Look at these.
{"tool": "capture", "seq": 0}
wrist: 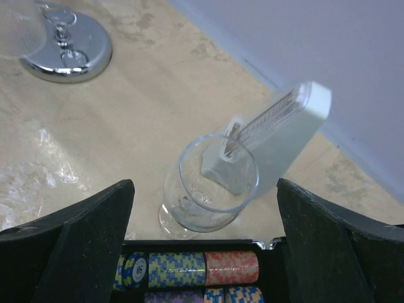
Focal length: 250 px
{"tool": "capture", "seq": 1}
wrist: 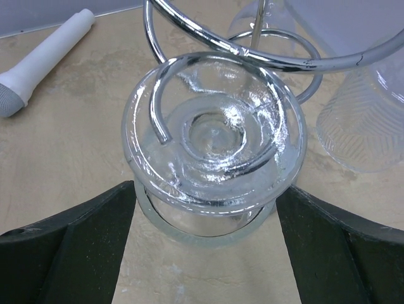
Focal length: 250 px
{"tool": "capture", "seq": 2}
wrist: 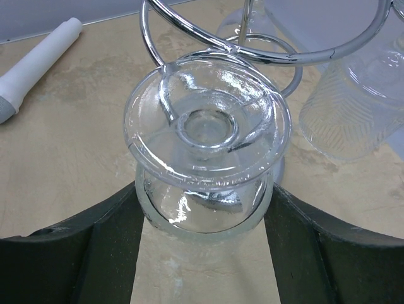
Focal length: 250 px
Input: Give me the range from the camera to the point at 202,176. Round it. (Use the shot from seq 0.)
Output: 39 cm
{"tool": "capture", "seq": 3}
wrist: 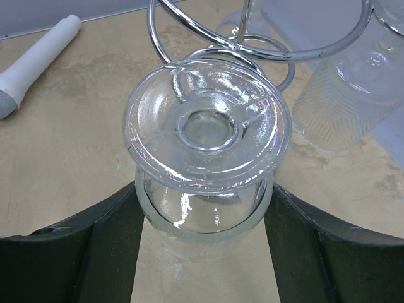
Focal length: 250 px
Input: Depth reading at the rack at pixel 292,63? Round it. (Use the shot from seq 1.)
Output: 10 cm
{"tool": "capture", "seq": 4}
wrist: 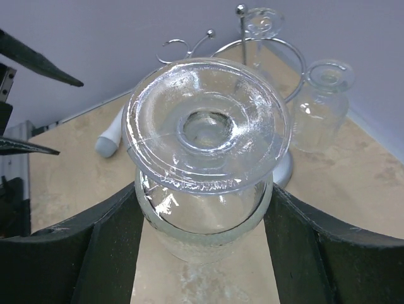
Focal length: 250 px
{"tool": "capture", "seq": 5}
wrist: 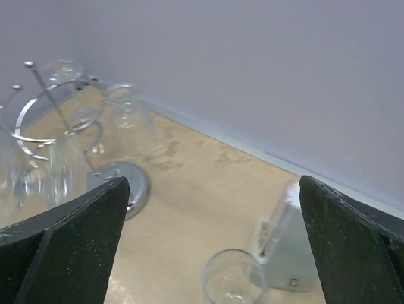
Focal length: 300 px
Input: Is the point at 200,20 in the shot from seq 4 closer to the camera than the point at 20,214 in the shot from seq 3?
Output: No
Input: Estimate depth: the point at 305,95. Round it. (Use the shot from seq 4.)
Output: 30 cm
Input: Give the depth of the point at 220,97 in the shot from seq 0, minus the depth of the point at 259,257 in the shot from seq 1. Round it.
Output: 19 cm
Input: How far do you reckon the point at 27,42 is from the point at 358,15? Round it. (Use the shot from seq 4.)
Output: 69 cm
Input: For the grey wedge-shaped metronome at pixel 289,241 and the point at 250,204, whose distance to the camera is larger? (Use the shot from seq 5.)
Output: The point at 250,204
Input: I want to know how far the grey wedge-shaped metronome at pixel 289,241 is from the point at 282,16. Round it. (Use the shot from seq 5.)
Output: 33 cm
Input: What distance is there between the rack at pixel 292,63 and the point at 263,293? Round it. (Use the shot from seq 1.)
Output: 24 cm
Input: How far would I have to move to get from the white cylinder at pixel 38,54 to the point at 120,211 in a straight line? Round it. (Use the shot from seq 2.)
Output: 40 cm
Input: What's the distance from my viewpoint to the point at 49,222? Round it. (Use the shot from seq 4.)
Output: 51 cm
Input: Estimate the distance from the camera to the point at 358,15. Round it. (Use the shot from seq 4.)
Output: 45 cm
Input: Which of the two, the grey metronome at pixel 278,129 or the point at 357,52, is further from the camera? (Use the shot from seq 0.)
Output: The point at 357,52
